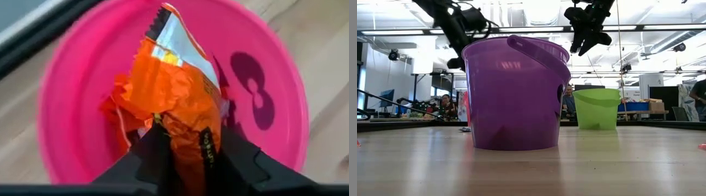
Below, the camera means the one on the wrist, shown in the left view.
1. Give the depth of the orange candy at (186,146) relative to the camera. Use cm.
about 8.1 centimeters
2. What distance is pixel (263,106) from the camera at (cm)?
about 18.5 centimeters
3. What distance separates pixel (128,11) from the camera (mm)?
about 169 millimeters
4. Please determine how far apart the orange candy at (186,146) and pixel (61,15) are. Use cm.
about 23.0 centimeters
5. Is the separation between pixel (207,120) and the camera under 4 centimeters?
no
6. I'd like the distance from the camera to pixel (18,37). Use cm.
about 24.6 centimeters
